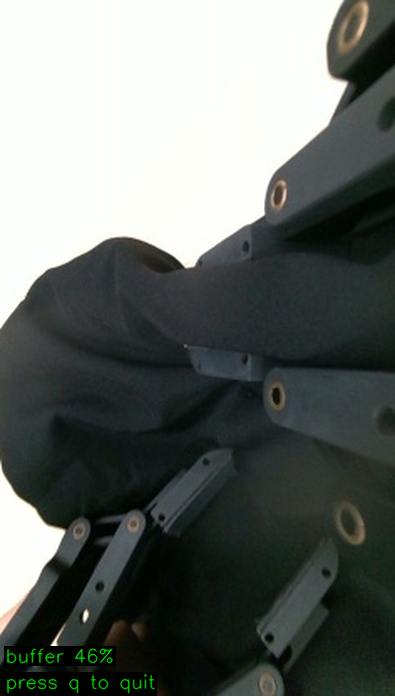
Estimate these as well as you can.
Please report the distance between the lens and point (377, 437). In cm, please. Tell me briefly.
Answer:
Close to 4.9 centimeters.
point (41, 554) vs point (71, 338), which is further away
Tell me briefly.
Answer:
The farther one is point (41, 554).
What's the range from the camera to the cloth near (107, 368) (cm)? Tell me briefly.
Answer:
Looks like 14.0 centimeters.
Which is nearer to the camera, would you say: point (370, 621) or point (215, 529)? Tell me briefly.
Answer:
It looks like point (370, 621) is nearer.
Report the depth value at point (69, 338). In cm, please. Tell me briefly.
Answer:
The depth is 14.7 centimeters.
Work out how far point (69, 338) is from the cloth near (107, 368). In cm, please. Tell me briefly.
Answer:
Approximately 2.2 centimeters.
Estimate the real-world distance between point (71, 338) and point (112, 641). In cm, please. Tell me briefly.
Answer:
12.9 centimeters
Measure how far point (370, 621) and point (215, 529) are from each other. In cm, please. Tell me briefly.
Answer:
About 7.2 centimeters, straight-line.
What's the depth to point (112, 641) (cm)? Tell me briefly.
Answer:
15.2 centimeters.
